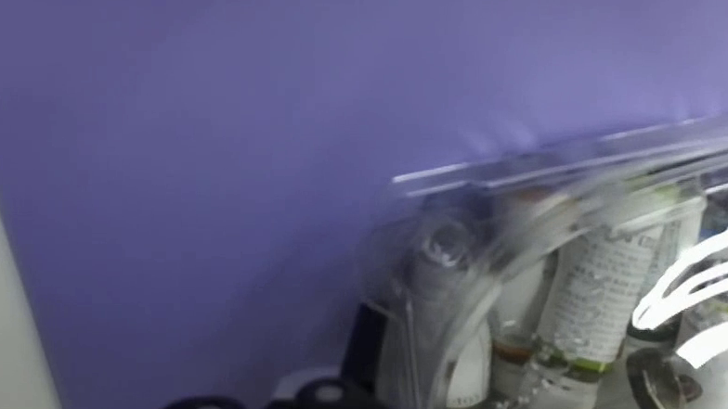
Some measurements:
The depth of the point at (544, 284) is 20 cm.
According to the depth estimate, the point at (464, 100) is 20 cm from the camera.
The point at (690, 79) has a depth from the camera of 21 cm.
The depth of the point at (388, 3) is 18 cm.
